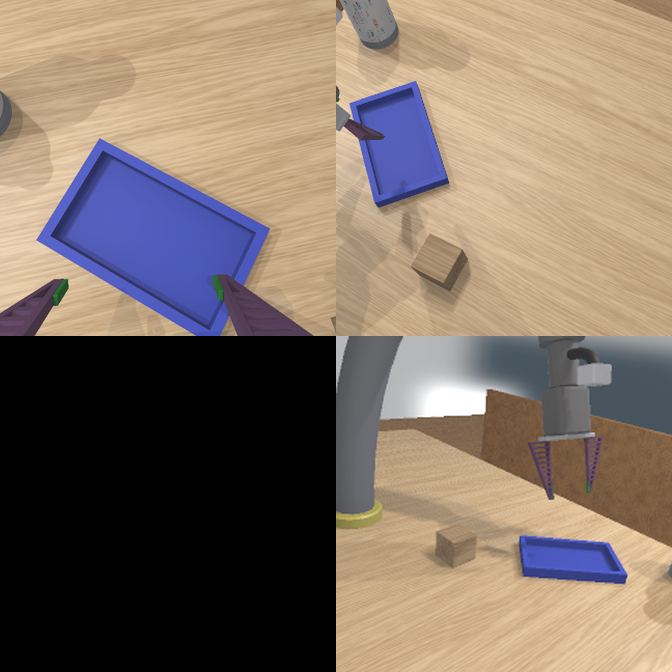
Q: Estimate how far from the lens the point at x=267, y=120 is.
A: 27.1 cm.
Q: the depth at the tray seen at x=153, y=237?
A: 24.7 cm.
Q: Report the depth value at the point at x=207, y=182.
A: 25.9 cm.
